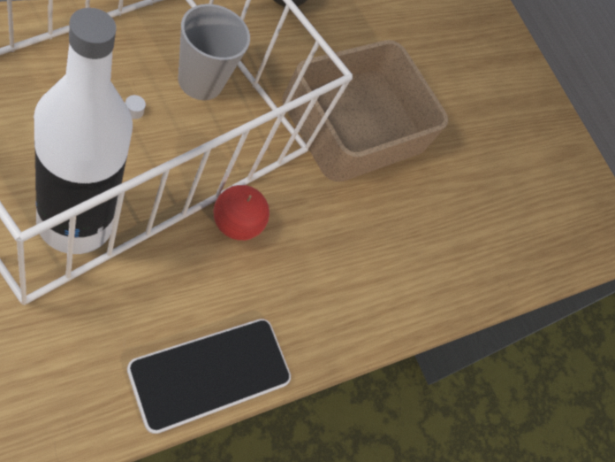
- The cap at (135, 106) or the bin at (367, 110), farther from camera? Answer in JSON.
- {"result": "bin"}
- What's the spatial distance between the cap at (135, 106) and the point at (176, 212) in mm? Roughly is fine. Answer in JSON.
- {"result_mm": 133}
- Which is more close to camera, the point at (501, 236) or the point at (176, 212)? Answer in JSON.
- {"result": "point at (176, 212)"}
